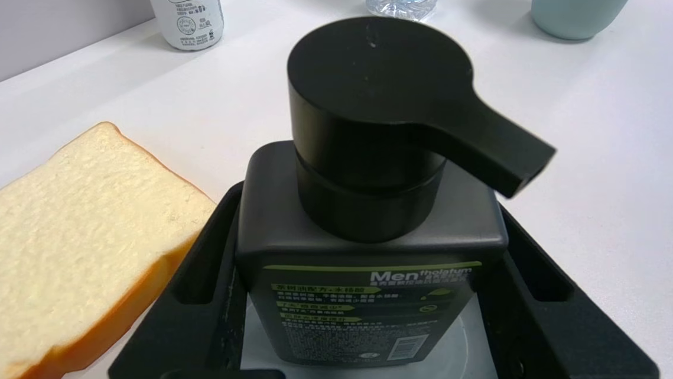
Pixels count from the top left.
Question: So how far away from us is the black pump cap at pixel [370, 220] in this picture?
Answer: 8.1 cm

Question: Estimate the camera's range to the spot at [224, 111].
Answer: 26.3 cm

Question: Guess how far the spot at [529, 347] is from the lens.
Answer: 8.0 cm

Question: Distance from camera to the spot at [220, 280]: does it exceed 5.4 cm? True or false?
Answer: true

